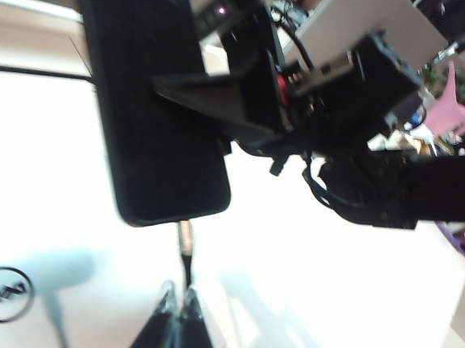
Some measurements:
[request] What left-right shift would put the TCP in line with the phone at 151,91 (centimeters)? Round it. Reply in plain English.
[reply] The side-to-side move that centers the gripper on the phone at 151,91 is 3 centimeters left.
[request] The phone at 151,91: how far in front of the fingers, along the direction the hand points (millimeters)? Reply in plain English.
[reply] The axial distance from the jaws to the phone at 151,91 is 133 millimeters.
